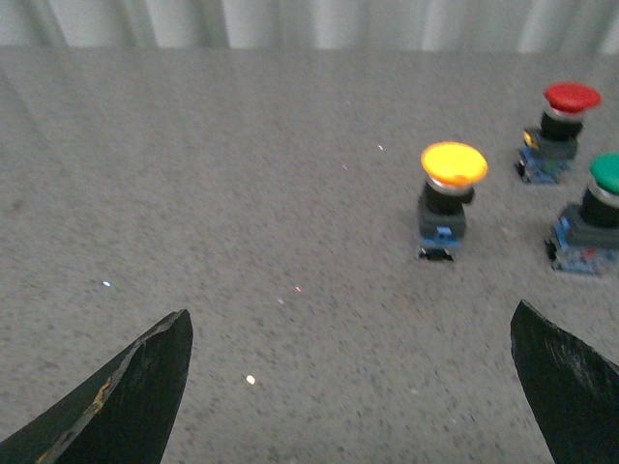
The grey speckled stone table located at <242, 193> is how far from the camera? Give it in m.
approx. 0.341 metres
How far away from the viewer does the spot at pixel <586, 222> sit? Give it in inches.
approx. 9.4 inches
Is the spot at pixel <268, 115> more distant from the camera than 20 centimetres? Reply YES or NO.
YES
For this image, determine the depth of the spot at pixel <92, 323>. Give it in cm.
approx. 24.7 centimetres
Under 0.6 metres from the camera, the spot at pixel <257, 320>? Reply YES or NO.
YES
